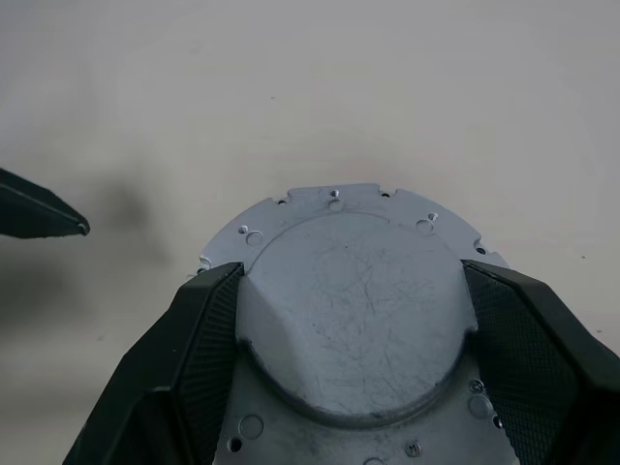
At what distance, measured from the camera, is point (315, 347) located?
85 mm

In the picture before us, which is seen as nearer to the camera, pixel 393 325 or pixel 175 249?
pixel 393 325

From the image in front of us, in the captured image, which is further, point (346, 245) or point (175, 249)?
point (175, 249)

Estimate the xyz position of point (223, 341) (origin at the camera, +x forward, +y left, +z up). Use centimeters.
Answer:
(8.0, 1.7, -2.3)

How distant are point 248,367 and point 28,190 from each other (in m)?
0.11

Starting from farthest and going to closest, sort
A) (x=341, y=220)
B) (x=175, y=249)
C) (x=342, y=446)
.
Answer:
(x=175, y=249) → (x=341, y=220) → (x=342, y=446)

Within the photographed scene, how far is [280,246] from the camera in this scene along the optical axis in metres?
0.10

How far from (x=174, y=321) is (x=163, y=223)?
109 mm

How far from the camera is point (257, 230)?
10.8 centimetres

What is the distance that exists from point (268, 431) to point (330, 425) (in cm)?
1.3

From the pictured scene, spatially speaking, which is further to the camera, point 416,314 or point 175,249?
point 175,249

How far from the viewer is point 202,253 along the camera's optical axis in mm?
106

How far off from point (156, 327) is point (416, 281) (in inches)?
2.35

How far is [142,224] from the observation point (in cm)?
16.9

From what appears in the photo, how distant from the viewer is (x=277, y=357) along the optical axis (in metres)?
0.08

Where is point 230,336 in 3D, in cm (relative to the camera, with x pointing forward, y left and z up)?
(8.5, 1.7, -2.3)

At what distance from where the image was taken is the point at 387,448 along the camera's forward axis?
7.6 centimetres

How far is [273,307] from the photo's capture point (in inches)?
3.55

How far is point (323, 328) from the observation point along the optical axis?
0.09m

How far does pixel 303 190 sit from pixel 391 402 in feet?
0.21

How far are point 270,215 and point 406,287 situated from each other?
1.69 inches

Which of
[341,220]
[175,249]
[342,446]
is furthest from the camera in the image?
[175,249]

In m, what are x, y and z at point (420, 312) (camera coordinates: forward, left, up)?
(0.089, -0.027, -0.019)
